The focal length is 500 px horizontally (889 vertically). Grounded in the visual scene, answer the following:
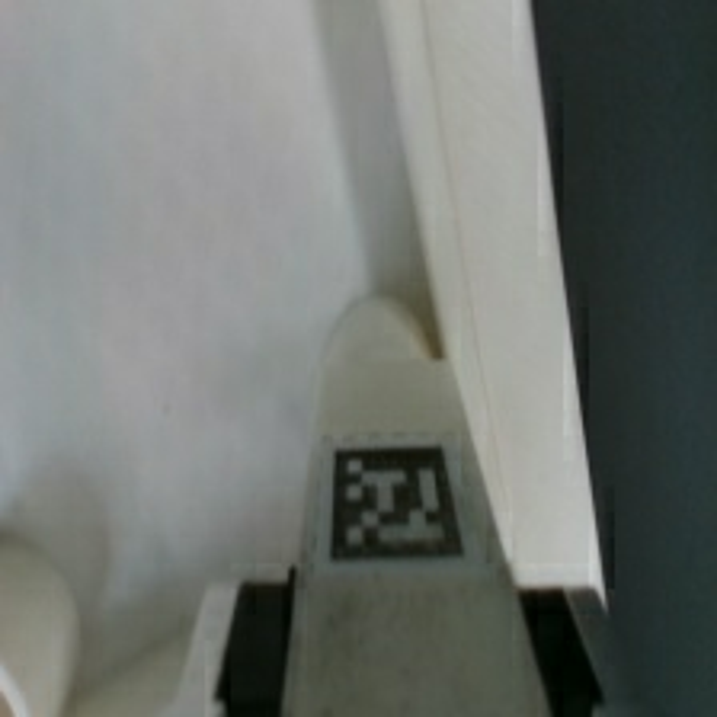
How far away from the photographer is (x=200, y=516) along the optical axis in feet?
0.494

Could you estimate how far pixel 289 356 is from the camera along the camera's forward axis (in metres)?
0.143

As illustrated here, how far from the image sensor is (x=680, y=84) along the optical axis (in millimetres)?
135

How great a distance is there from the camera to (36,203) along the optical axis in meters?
0.132

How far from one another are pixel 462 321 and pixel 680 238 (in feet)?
0.244

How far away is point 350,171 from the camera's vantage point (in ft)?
0.439

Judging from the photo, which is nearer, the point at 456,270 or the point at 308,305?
the point at 456,270

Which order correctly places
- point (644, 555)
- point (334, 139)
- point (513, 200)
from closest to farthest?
point (513, 200) → point (334, 139) → point (644, 555)

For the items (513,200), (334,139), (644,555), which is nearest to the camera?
(513,200)

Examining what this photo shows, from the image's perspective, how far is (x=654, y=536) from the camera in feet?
0.531

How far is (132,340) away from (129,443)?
0.70 inches

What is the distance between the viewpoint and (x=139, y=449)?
0.479 ft

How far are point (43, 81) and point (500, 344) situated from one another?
118 millimetres

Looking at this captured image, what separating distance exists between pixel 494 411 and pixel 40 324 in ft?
0.397

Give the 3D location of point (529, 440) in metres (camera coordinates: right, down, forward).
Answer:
(0.040, 0.012, 0.121)

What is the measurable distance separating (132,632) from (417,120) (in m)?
0.123

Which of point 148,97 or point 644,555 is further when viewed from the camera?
point 644,555

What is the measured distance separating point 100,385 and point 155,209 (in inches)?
1.31

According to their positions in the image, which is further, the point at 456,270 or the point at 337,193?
the point at 337,193

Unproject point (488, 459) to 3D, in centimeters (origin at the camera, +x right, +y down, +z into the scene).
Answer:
(3.0, 1.4, 12.2)

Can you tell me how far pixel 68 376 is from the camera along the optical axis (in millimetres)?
141

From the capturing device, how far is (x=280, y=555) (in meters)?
0.154

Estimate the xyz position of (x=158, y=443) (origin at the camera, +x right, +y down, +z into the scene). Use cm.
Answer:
(-5.9, 1.5, 14.6)
